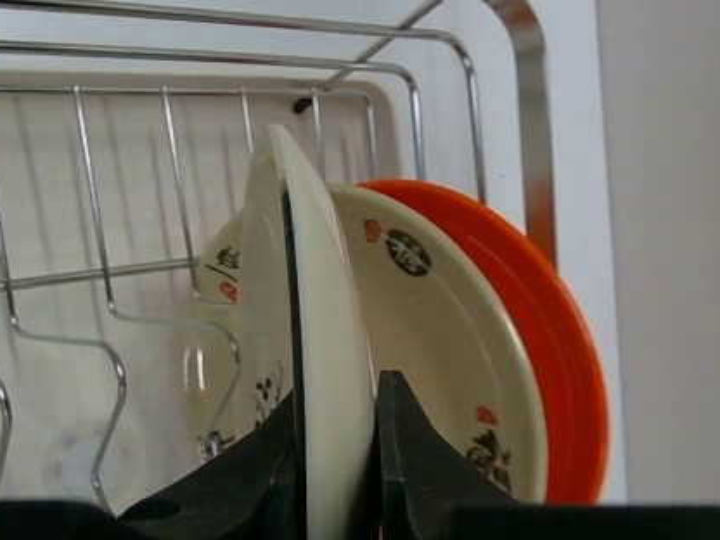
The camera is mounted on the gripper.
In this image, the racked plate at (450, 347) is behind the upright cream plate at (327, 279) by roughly 8 cm.
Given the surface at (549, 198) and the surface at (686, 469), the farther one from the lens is the surface at (686, 469).
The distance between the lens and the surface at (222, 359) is 26 cm.
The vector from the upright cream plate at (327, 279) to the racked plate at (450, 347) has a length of 9 cm.
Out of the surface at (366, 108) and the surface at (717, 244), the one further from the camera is the surface at (717, 244).
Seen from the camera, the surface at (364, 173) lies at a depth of 33 cm.
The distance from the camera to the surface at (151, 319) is 27 cm.
